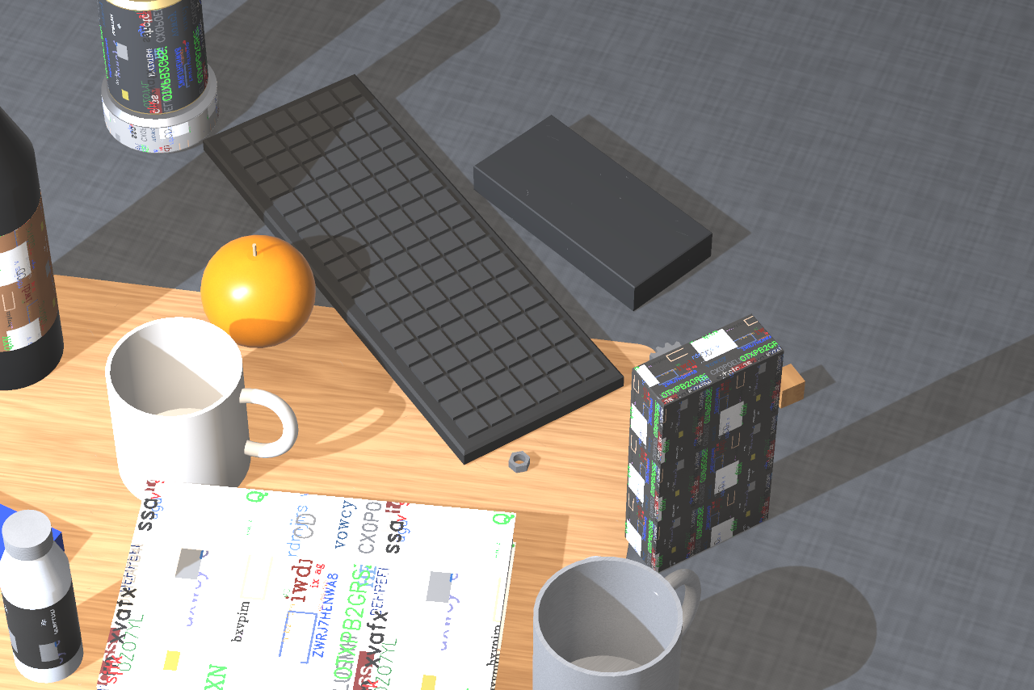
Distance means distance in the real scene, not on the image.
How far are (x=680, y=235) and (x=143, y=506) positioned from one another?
1.442 feet

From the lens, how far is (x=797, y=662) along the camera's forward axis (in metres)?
2.07

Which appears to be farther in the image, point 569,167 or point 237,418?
point 569,167

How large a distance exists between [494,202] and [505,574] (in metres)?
0.36

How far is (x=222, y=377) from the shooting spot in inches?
85.46

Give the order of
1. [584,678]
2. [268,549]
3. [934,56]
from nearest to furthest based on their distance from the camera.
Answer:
[584,678] < [268,549] < [934,56]

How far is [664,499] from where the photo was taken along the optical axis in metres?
2.06

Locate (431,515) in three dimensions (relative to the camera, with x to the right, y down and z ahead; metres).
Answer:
(-0.056, 0.112, 2.111)

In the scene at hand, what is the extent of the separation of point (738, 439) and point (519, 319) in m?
0.24

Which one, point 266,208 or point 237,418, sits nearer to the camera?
point 237,418

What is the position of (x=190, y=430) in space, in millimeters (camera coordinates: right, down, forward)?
(-212, 55, 2096)

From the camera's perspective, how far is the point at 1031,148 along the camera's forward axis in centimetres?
238.5

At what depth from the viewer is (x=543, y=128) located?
92.97 inches

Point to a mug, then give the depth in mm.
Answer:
[182,384], 2191 mm

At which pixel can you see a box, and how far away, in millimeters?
(592, 212), 2305 millimeters

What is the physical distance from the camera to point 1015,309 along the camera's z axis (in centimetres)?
227.8

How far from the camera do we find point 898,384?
2231 mm

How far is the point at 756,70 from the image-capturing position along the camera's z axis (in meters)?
2.44

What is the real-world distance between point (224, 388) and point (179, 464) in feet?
0.26
